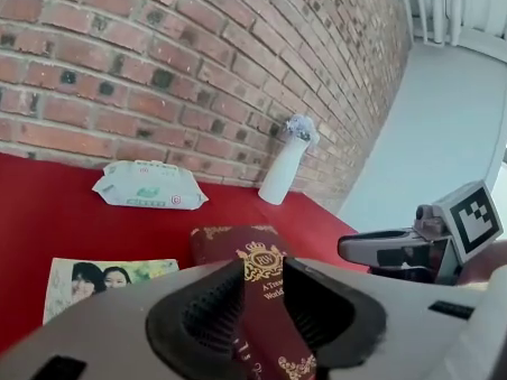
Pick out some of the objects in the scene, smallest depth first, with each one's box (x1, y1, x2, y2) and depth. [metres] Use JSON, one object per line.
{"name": "white wet wipes pack", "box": [93, 160, 208, 210], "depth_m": 0.249}
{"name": "purple flower", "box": [285, 114, 320, 145], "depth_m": 0.509}
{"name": "white flower vase", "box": [258, 137, 310, 205], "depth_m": 0.553}

